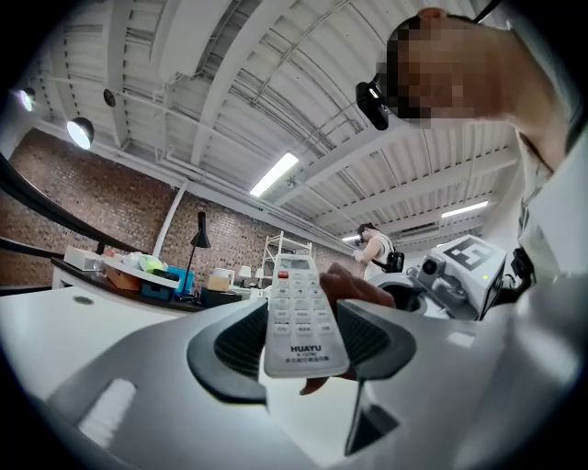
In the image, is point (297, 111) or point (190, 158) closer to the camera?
point (297, 111)

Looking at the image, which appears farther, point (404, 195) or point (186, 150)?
point (404, 195)

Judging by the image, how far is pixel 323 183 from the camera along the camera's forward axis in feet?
9.431

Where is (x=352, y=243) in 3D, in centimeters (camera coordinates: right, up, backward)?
(225.3, -49.0, -560.0)

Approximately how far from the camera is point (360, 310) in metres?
0.083

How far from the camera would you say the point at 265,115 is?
1609mm

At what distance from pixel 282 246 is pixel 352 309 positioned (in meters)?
3.512

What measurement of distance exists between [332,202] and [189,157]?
345.8 cm

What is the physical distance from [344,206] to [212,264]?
3.418 m

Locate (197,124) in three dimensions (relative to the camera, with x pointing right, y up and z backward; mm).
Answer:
(-1333, 1422, -1318)

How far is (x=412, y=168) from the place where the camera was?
81.18 inches

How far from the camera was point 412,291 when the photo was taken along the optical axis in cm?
12.6

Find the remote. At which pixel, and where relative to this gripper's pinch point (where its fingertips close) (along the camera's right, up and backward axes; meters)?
(300, 317), offset (-0.006, -0.013, 0.011)

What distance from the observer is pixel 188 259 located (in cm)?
219.7

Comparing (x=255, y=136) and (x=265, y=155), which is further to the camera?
(x=265, y=155)

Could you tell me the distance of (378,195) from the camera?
9.566ft

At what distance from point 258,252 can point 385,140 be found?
10.644 ft

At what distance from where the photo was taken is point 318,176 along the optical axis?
232.7 centimetres
